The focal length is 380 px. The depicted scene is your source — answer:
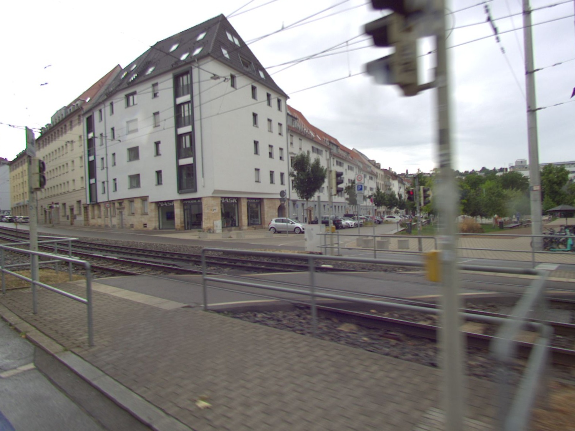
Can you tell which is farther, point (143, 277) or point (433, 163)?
point (143, 277)

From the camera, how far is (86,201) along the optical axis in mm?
54029

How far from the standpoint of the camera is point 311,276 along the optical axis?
11133mm

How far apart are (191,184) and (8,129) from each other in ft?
73.2

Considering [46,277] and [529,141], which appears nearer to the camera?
[46,277]

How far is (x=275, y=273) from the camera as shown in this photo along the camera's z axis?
10596 mm

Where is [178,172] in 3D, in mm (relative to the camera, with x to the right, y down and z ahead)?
(-11149, -4298, 38758)

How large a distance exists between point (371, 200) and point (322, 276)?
13637 mm

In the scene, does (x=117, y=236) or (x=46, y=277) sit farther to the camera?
(x=117, y=236)

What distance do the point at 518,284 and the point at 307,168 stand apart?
3015 centimetres

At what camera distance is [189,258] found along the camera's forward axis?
1578 centimetres

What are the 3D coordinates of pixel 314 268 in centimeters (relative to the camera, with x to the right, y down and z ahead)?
(85, 166, 1236)

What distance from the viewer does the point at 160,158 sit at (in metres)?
40.6

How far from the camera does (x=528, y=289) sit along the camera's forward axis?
8.30 m

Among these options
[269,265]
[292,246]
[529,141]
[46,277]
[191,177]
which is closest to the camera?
[46,277]

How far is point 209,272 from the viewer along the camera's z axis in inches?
459

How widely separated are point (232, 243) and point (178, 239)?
7.50 meters

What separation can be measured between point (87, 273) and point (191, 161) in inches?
1090

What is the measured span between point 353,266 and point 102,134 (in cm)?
4648

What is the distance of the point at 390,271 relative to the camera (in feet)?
37.7

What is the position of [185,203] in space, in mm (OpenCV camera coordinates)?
(-10534, -1203, 39254)

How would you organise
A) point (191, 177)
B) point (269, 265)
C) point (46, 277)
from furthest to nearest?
point (191, 177), point (269, 265), point (46, 277)

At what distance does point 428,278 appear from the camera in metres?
9.67
